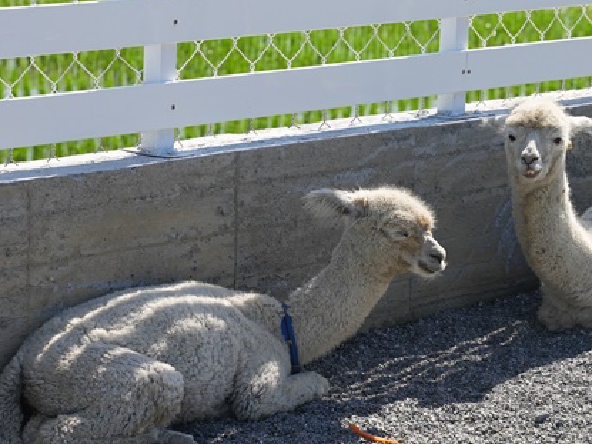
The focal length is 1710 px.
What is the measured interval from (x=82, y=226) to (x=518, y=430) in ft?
4.84

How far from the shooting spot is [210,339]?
513 centimetres

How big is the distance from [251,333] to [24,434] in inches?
30.2

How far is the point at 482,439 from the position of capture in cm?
513

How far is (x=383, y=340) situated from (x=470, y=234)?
2.06 feet

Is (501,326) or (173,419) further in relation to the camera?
(501,326)

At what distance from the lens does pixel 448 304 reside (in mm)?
6386

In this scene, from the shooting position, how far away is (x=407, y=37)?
31.7 feet

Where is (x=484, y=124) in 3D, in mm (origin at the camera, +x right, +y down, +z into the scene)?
(681, -351, 6169)

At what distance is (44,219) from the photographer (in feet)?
17.1

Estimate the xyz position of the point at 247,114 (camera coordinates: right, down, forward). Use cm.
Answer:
(-16, -35, 569)

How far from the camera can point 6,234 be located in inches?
202

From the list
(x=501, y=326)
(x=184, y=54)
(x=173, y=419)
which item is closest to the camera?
(x=173, y=419)

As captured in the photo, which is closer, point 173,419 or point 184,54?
point 173,419

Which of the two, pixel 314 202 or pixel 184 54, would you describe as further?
pixel 184 54

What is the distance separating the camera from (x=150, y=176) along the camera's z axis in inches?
215

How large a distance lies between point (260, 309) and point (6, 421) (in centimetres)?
89

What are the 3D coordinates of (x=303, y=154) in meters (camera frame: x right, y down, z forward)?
(0.02, -0.23, 5.84)

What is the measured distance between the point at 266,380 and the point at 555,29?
5356mm

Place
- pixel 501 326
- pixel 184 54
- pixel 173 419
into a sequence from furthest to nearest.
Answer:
pixel 184 54 > pixel 501 326 > pixel 173 419

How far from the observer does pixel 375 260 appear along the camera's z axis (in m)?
5.50

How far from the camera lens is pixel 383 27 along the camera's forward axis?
9865 millimetres

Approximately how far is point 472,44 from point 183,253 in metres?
3.77
